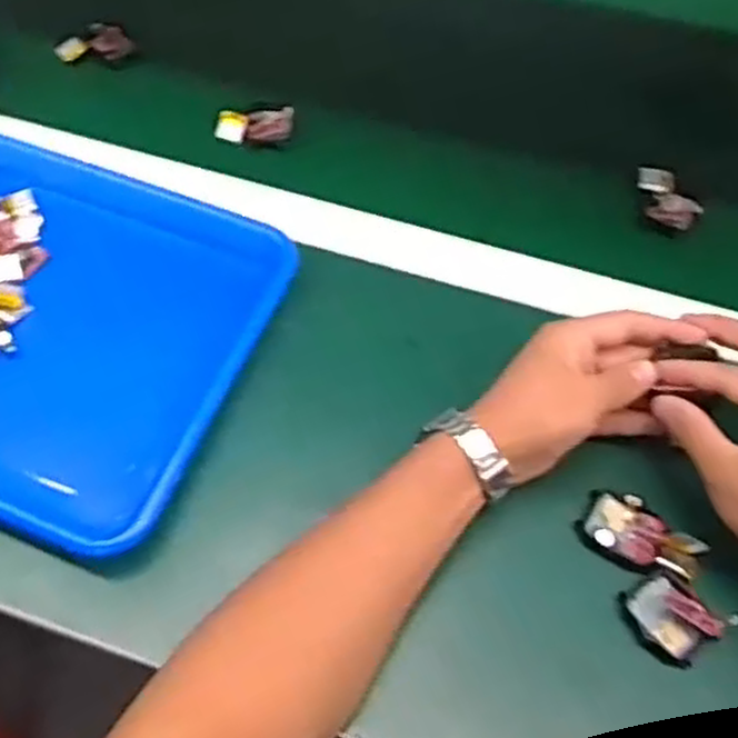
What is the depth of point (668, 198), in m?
0.633
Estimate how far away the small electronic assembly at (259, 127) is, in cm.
68.7
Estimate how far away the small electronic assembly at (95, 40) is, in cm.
73.8
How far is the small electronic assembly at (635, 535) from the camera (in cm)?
50.5
